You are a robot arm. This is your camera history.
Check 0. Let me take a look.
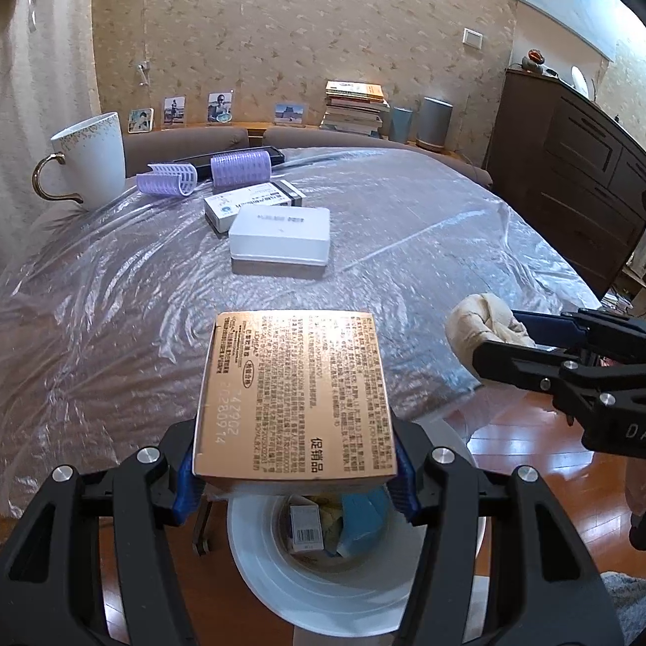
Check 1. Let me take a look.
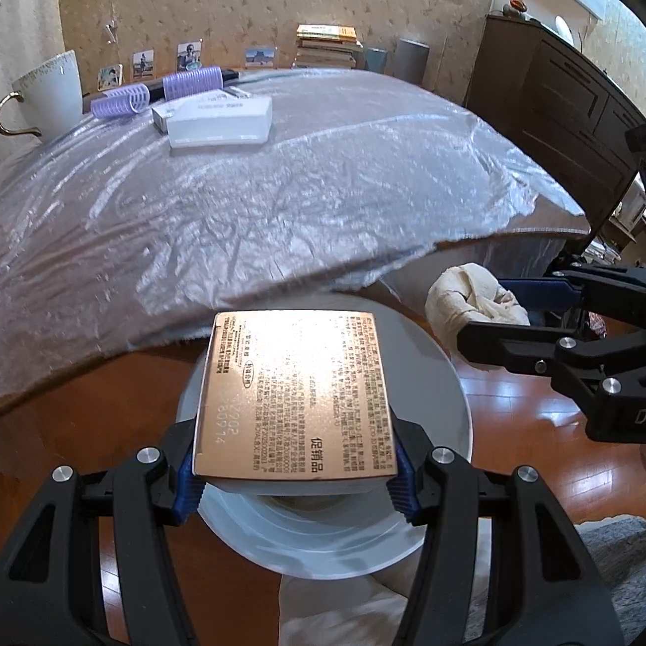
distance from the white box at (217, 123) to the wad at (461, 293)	19.9 centimeters
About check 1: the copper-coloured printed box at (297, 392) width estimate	5.4 centimeters
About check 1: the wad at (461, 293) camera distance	12.7 centimeters
